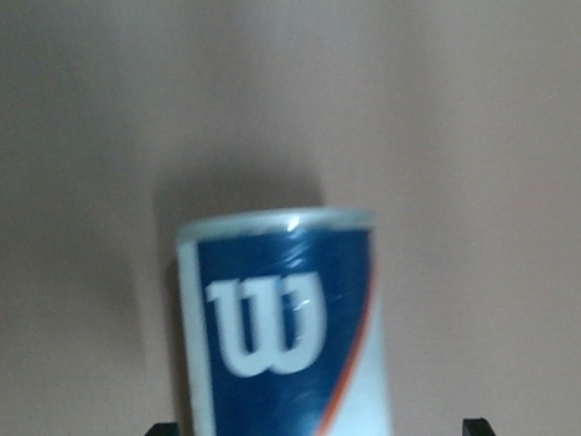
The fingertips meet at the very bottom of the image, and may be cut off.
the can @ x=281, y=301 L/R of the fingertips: left
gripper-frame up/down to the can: up: 0.05 metres
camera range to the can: 0.16 metres
